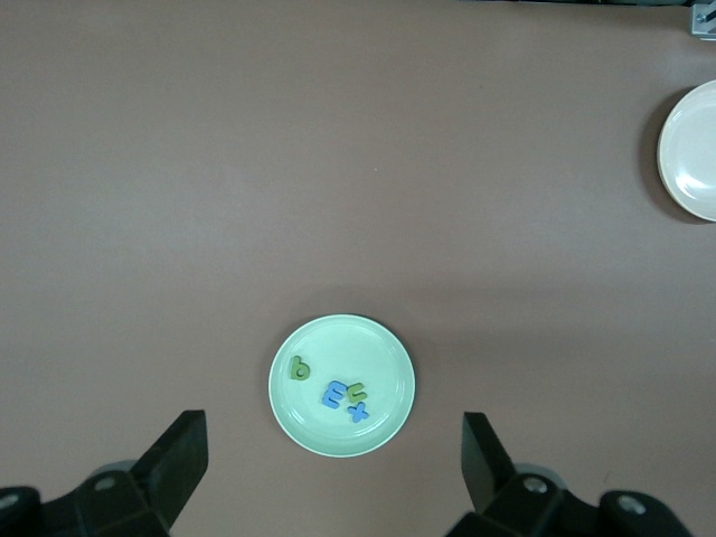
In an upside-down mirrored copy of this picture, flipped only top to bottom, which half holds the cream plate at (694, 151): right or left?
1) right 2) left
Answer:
1)
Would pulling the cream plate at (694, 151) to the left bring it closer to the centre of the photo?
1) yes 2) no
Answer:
1)
